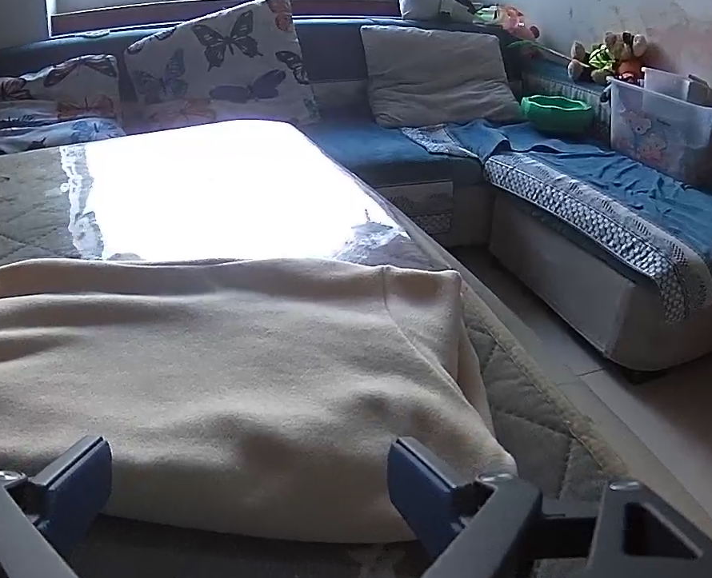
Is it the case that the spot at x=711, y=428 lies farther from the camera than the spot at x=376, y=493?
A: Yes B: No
A
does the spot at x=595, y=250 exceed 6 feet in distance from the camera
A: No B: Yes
A
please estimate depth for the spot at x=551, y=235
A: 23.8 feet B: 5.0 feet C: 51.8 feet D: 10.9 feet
B
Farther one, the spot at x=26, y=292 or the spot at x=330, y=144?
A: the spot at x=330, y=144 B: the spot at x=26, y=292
A
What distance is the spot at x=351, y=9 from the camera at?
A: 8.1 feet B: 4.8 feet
A
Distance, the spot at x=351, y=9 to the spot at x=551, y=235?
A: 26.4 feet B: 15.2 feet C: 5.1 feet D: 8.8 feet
C
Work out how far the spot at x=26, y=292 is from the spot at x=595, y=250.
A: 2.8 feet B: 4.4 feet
B
